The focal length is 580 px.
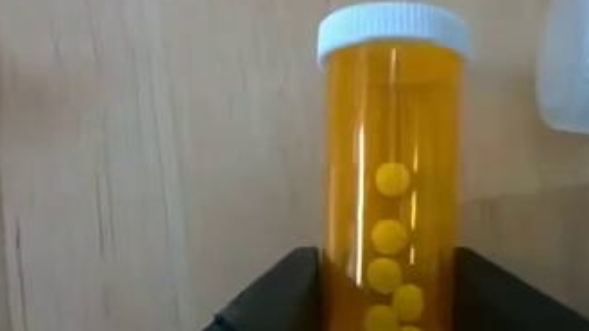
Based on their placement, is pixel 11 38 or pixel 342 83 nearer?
pixel 342 83

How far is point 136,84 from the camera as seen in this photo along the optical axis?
4.64 inches

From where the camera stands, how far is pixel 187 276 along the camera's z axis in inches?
4.38

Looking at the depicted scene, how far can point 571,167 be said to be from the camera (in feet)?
0.370

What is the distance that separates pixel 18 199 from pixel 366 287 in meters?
0.069

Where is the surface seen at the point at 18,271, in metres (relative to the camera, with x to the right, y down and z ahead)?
(-0.052, 0.020, 0.112)

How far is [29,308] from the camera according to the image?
0.364ft

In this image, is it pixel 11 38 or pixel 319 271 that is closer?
pixel 319 271

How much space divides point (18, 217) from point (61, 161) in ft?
0.043

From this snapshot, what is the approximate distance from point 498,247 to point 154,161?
0.227 ft

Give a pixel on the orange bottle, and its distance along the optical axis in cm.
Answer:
(387, 197), 9.2 cm

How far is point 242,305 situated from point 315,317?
0.60 inches

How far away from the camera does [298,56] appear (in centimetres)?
11.8

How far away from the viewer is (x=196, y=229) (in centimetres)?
11.3

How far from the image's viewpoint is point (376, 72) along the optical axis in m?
0.094

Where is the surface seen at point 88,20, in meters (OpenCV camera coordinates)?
(-0.041, -0.029, 0.120)

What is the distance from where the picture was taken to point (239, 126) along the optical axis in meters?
0.116
